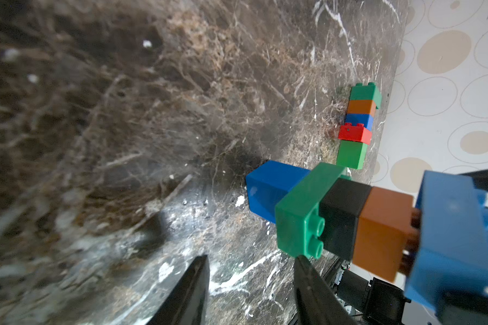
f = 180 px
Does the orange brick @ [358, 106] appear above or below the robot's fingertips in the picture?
above
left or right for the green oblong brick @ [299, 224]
right
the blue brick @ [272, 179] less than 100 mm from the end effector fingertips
yes
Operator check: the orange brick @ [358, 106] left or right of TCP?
right
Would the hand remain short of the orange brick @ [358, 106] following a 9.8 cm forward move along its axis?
yes
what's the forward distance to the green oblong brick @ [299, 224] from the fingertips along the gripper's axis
0.4 in
